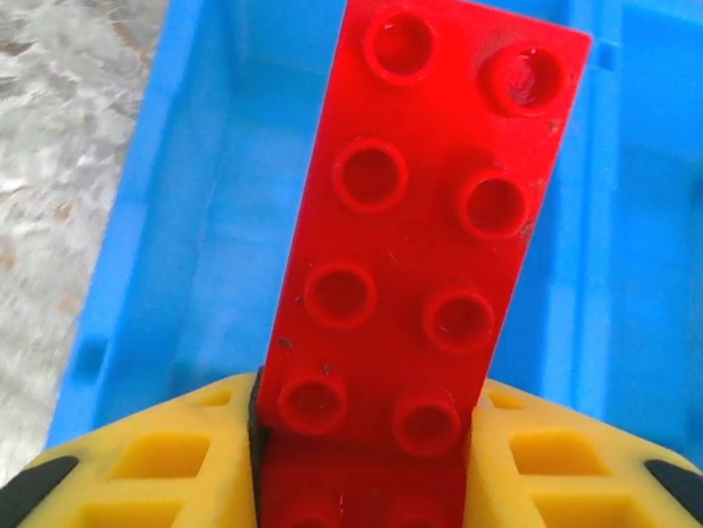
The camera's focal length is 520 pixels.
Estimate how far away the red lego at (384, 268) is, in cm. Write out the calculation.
Physical span ~ 3.0 cm
Edges: (292, 245), (509, 299)
Apparent span = sqrt((509 - 292)**2 + (299 - 245)**2) = 224 px
Distance = focal length * physical span / apparent span = 520 * 3.0 / 224 = 7.0 cm
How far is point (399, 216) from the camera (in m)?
0.067
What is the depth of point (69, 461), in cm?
6.2
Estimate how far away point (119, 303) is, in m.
0.147
